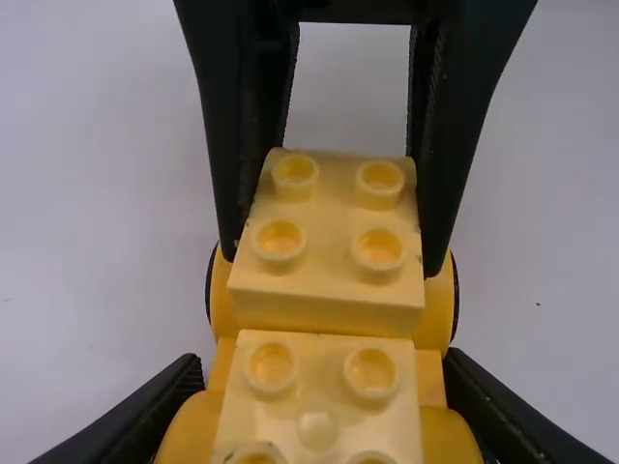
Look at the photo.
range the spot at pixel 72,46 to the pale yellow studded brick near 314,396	26.1 centimeters
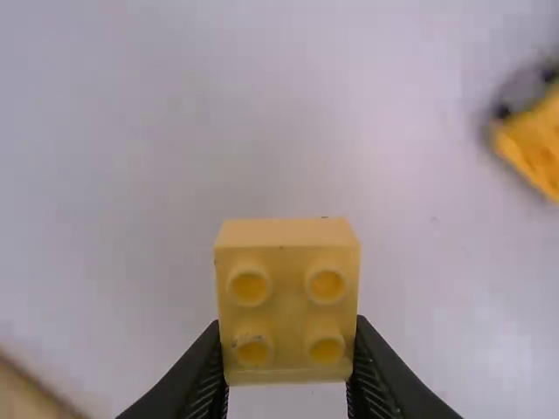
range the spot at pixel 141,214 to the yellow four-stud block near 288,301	13.7 centimeters
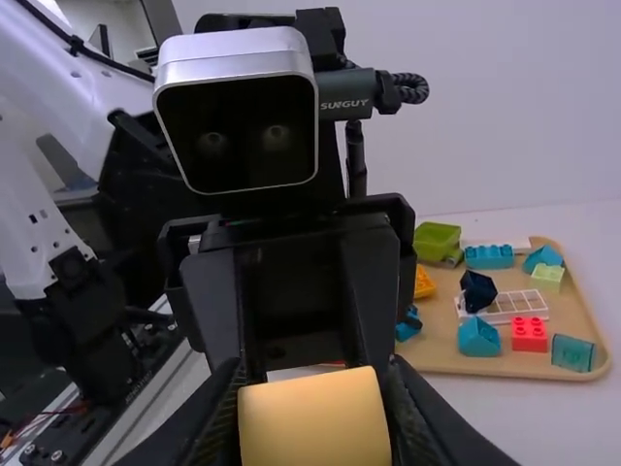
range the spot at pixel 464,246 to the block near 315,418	58.4 centimeters
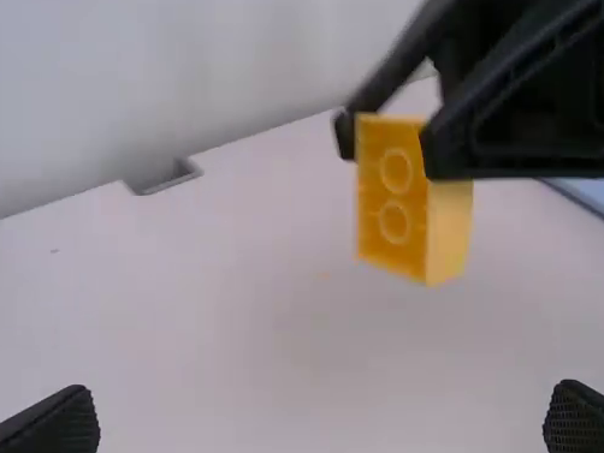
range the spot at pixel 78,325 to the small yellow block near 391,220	25.0 centimeters
